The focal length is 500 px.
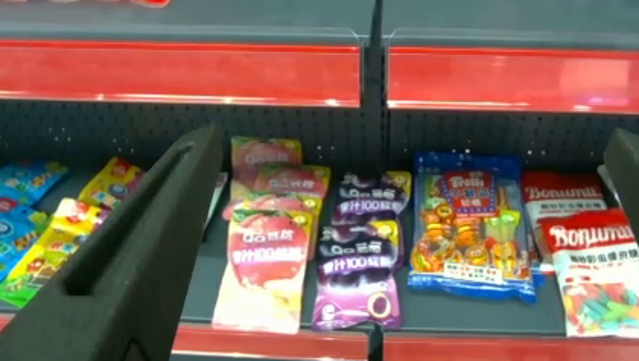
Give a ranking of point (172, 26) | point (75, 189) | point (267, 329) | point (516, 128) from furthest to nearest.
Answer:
point (75, 189)
point (516, 128)
point (267, 329)
point (172, 26)

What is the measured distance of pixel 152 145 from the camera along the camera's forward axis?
0.829 metres

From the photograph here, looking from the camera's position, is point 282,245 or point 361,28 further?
point 282,245

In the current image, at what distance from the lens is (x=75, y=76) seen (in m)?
0.363

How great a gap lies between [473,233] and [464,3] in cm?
37.4

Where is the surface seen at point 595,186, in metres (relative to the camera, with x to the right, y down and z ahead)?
(0.411, 0.010, 0.703)

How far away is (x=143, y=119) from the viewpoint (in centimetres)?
80.1

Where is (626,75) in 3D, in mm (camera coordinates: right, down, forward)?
(196, -67, 298)

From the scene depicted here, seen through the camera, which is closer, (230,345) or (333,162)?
(230,345)

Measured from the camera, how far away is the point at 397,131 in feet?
2.462

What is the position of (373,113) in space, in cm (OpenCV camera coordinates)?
(8.2, -9.7, 73.6)

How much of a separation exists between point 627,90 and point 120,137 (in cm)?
73.0

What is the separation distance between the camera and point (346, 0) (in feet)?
1.189

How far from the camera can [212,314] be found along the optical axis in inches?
25.26

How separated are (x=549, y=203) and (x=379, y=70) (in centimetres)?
46.7

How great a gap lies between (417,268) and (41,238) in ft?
1.664

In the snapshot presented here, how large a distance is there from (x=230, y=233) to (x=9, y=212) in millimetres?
331

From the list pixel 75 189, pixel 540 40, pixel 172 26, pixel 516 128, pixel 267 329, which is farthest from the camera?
pixel 75 189

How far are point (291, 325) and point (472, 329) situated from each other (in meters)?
0.218

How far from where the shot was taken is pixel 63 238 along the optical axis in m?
0.726

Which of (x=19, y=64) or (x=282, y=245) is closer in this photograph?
(x=19, y=64)

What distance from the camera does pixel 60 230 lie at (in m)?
0.734

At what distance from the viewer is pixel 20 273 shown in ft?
2.277
